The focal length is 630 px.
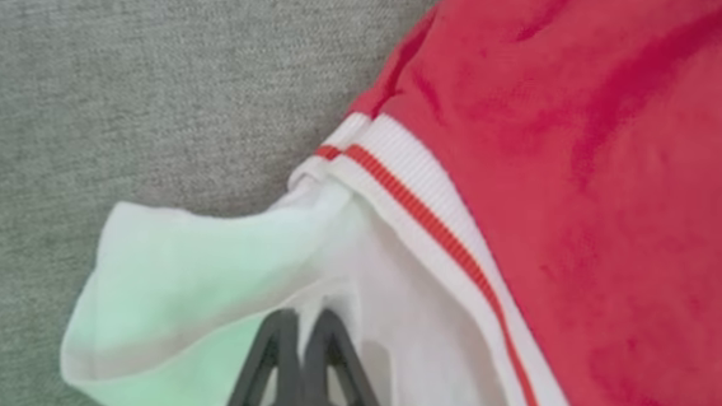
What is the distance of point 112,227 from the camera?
0.111m

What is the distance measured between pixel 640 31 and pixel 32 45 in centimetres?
14.0

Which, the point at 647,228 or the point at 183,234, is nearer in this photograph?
the point at 183,234

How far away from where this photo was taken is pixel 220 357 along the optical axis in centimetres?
10.4

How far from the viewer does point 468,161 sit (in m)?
0.137

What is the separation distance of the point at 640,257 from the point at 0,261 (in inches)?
5.53

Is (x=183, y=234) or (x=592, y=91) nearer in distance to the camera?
(x=183, y=234)

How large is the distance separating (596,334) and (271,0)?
4.07 inches

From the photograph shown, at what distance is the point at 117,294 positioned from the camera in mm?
109

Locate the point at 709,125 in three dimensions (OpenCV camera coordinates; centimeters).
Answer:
(8.4, -1.9, 15.7)

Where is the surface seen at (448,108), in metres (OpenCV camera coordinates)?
(0.019, -0.020, 0.138)

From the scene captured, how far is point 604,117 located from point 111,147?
0.373 ft

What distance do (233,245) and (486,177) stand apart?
59 mm

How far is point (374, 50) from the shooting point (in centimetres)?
14.4

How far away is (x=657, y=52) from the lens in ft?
0.519

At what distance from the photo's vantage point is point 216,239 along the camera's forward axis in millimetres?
108

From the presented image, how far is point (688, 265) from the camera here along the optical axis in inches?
5.91

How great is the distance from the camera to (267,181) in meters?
0.134

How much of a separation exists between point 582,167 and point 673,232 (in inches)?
1.05

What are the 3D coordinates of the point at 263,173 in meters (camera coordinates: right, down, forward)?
(-0.021, -0.006, 0.134)
